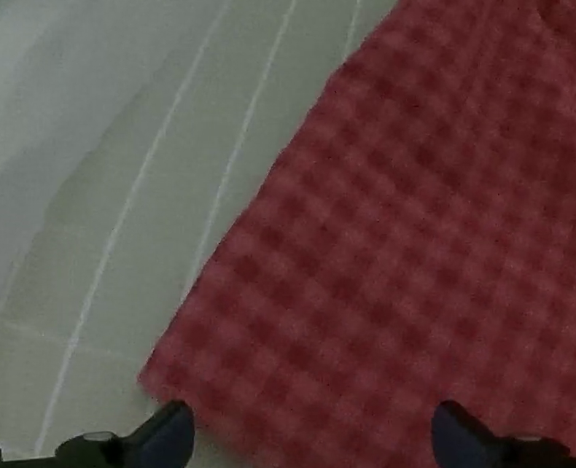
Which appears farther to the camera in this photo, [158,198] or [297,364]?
[158,198]

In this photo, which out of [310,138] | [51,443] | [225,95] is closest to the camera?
[51,443]

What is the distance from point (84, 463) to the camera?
8.6cm

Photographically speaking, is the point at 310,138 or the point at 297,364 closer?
the point at 297,364

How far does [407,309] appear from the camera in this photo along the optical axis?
193 mm

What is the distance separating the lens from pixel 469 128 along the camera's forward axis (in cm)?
23.0

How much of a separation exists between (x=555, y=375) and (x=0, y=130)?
28.0cm

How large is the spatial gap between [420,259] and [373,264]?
19 mm

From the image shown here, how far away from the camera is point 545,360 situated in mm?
186

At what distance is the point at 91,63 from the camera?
0.276 metres

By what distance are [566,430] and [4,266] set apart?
23.4 cm

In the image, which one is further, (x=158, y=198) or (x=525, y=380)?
(x=158, y=198)

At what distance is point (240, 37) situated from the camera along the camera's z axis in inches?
11.21

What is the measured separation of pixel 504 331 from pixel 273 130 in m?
0.134

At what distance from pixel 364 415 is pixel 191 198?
0.114 metres

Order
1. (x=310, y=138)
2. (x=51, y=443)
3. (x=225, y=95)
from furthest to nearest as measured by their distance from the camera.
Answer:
(x=225, y=95) > (x=310, y=138) > (x=51, y=443)

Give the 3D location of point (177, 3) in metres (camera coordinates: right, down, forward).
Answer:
(-0.067, -0.139, 0.303)

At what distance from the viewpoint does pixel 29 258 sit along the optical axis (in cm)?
21.2

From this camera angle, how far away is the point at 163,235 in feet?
0.717

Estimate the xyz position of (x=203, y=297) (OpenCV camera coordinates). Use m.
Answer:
(-0.030, 0.022, 0.187)

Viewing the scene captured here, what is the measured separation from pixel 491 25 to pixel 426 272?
135mm

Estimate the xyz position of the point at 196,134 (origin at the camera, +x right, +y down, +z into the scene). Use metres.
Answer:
(-0.042, -0.046, 0.247)

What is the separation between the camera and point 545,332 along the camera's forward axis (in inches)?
7.54
